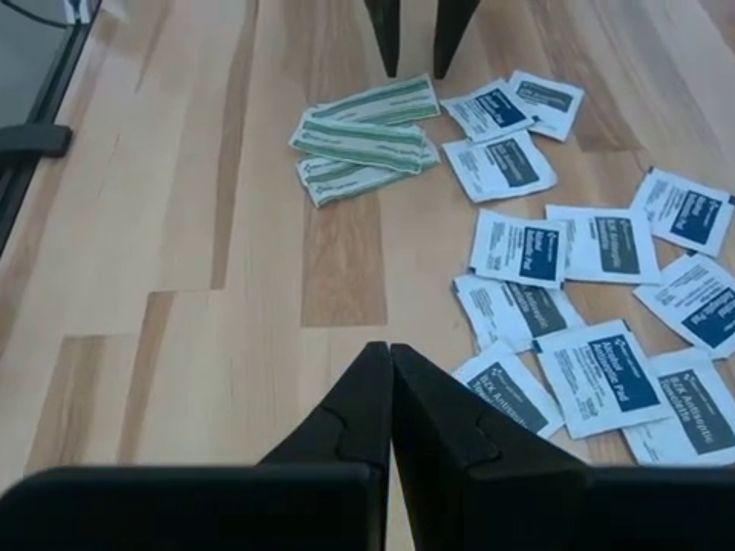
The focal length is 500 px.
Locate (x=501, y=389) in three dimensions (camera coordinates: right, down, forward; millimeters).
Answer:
(64, 55, 243)

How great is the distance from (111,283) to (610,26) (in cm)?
40.3

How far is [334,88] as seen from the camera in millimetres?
360

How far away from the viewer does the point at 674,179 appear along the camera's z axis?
0.31 meters

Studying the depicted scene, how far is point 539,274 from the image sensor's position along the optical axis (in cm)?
27.4

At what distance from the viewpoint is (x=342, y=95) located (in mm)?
356

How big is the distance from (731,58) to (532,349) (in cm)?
28.5

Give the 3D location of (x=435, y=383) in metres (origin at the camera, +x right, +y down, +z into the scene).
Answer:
(0.011, 0.018, 0.084)

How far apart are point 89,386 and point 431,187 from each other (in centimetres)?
22.3

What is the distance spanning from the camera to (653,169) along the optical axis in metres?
0.32

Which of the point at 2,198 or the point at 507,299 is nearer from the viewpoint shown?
the point at 507,299

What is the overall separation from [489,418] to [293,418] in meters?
0.18

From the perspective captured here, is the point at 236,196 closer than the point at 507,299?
No

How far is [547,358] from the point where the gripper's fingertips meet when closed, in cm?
16.6

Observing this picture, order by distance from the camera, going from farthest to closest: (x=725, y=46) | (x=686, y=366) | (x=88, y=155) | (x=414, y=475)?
(x=725, y=46) > (x=88, y=155) > (x=686, y=366) > (x=414, y=475)

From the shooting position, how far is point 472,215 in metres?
0.30

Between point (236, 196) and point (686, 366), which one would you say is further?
point (236, 196)

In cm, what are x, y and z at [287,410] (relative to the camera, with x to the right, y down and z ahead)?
(-3.9, 6.6, 24.1)

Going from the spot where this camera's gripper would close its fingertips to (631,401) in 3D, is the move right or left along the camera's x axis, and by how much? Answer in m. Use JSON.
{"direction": "right", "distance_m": 0.119}

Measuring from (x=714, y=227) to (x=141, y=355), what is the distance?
1.069 ft

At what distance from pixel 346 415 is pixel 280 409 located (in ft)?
0.59

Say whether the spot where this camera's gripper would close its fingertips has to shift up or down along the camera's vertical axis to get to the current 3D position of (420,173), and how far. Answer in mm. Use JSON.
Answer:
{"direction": "up", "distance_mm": 83}

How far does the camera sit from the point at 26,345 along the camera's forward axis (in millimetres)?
260

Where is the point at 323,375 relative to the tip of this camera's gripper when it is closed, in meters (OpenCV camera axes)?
(-0.027, 0.032, 0.140)

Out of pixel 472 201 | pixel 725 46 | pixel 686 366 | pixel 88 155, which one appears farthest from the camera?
pixel 725 46

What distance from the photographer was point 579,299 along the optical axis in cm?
27.0

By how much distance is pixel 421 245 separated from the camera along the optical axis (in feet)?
0.95
